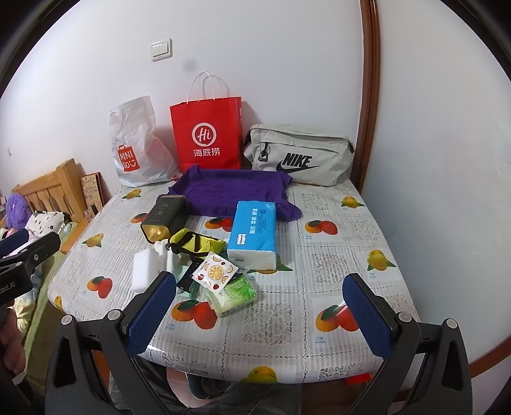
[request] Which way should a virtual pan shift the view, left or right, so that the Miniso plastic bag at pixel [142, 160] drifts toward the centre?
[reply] left
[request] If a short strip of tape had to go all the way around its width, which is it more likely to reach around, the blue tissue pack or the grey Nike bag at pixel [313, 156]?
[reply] the blue tissue pack
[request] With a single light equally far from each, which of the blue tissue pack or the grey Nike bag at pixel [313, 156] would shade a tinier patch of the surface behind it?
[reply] the blue tissue pack
